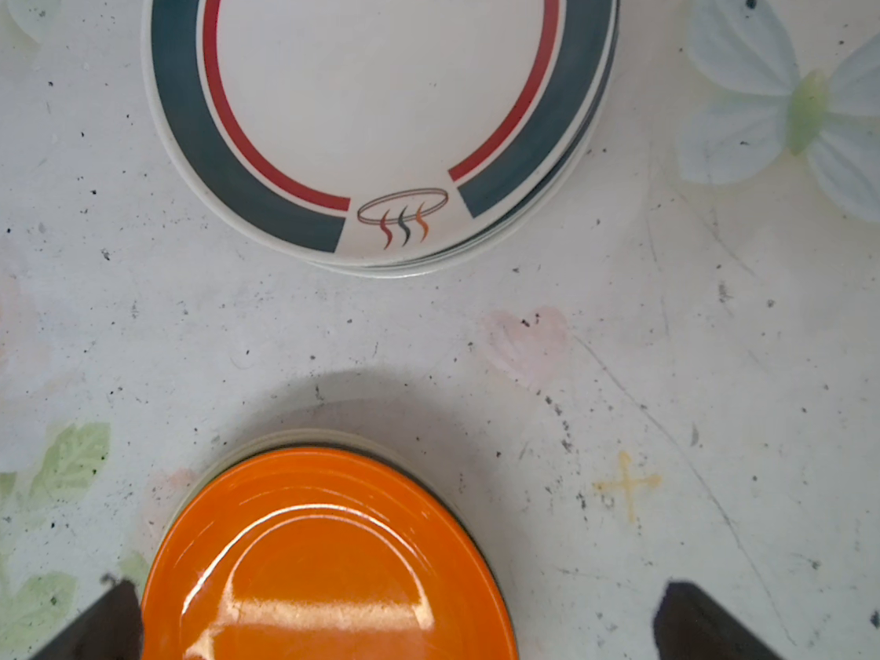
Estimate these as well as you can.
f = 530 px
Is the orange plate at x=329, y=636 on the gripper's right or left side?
left
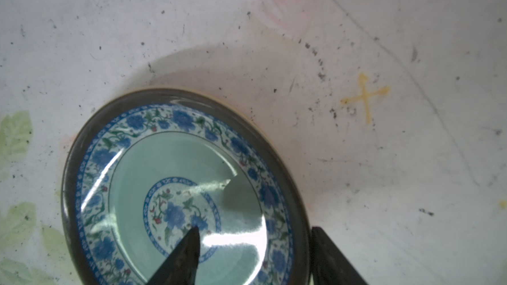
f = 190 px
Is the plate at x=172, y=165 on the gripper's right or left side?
left
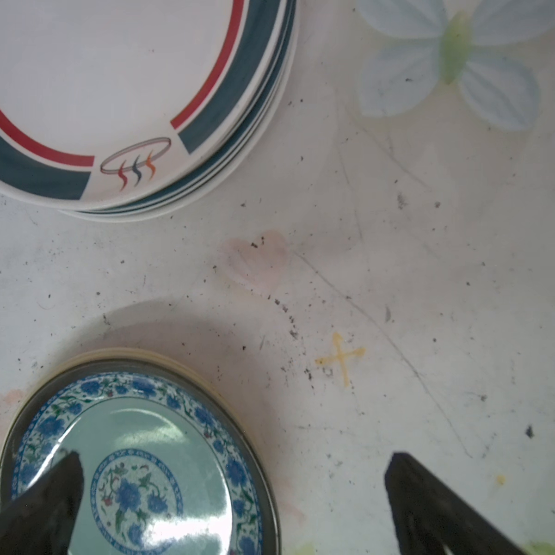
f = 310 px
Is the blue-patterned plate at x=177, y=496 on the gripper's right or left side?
left
